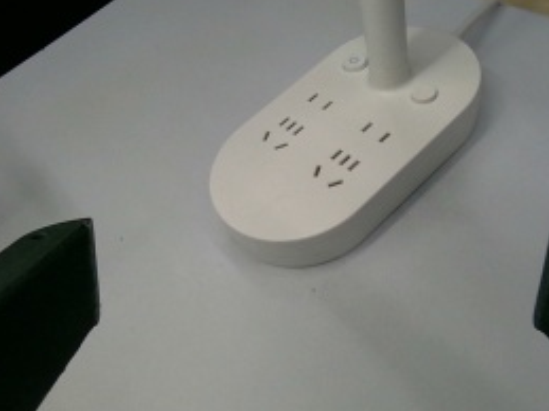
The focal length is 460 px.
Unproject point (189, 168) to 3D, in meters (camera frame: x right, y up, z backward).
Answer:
(-0.059, 0.026, -0.319)

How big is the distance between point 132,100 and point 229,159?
0.158m

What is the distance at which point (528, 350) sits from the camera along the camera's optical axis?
0.199m

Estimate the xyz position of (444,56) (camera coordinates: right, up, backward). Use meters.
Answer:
(0.100, 0.088, -0.270)

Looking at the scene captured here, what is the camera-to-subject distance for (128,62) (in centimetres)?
41.9

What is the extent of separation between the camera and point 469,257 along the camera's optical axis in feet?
0.753

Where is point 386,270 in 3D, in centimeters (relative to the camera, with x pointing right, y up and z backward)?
(5.8, -3.3, -23.8)

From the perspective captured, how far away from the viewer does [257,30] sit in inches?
15.34

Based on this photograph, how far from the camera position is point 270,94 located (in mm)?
339

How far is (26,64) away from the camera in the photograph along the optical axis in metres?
0.471

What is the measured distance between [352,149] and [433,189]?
0.051 metres

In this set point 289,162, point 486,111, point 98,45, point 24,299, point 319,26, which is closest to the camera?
point 24,299

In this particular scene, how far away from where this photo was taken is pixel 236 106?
34.1cm

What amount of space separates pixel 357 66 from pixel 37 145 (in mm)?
274

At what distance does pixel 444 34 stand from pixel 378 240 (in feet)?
0.449

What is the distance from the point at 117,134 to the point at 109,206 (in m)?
0.072

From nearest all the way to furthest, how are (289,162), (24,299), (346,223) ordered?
(24,299)
(346,223)
(289,162)

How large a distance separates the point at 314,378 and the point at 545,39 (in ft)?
0.846

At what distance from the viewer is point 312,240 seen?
22.8 centimetres

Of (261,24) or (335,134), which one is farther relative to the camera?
(261,24)

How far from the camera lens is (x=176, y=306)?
260 millimetres

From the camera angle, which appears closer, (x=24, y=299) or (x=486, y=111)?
(x=24, y=299)
